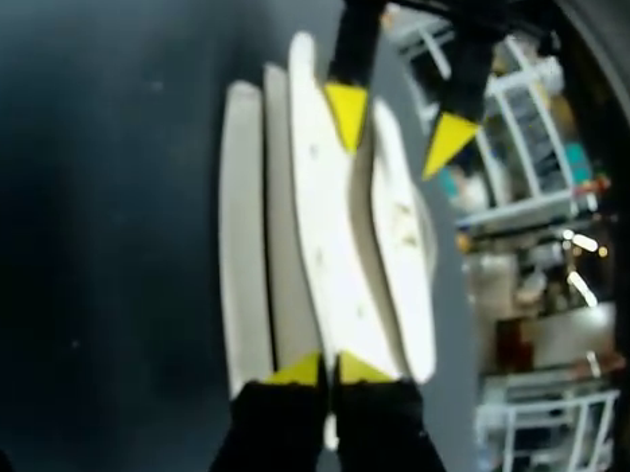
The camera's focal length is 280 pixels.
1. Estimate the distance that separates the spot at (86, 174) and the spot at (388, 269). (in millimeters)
Approximately 154 mm.
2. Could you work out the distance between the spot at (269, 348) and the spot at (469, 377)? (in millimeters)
Approximately 424 mm.
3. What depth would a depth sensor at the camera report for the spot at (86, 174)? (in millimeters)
Approximately 94 mm.
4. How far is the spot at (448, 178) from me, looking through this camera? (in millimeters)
Approximately 2256 mm.
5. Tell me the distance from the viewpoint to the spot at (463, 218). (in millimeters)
Approximately 2381 mm.
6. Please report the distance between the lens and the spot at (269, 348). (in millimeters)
Approximately 132 mm.
